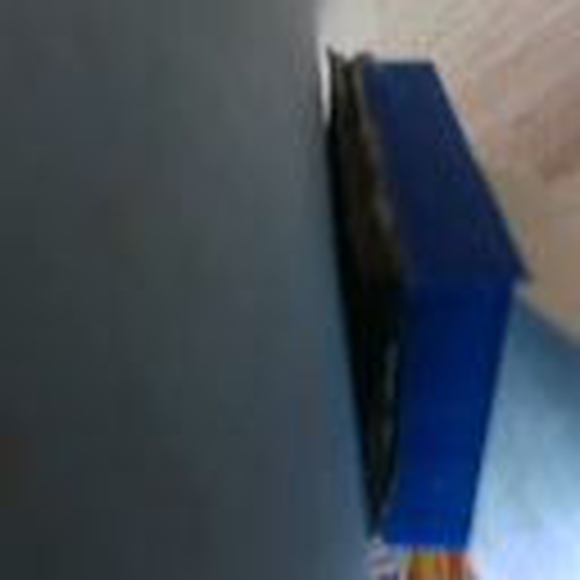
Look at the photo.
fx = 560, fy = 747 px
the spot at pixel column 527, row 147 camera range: 5 inches
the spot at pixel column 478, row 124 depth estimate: 5 inches
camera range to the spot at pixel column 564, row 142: 5 inches
